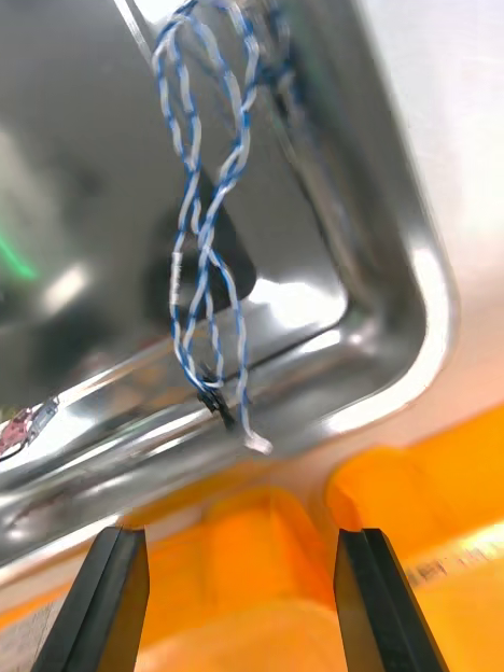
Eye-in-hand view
Operator: Is the tray near (431, 313) less than 110 millimetres away from where the picture was taken?
Robot: no
Operator: Along the viewing direction, how far away is the surface at (251, 465) (mm)? Leave out the unit.
Robot: 165
Operator: How far from the surface at (225, 95) is the surface at (189, 385) (mm)? Leave out the unit.
Robot: 112
Operator: How far away from the viewer does the surface at (189, 385) sit (mm)? Leave out the unit.
Robot: 183
Operator: does the surface at (452, 259) sit further than 100 millimetres away from the lens
Robot: yes
Operator: Work out how far the surface at (225, 95) is from the camera's viewpoint. (Unit: mm) Leave out the unit.
Robot: 145
Operator: Which would the camera see as farther away: the surface at (35, 601) or the surface at (164, 615)?
Robot: surface at (35, 601)
